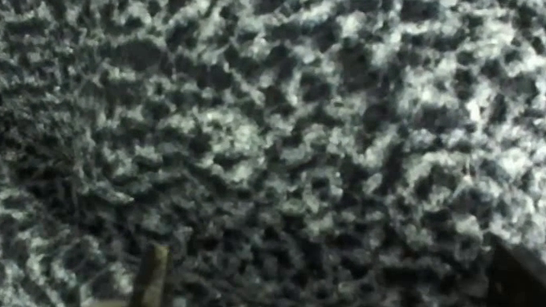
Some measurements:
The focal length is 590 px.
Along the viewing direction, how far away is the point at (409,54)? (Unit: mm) 169mm
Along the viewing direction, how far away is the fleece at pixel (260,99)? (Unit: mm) 175mm
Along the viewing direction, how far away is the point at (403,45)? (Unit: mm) 170mm
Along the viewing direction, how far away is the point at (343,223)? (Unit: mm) 176mm
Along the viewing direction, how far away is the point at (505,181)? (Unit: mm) 171mm
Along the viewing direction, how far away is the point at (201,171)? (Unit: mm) 188mm
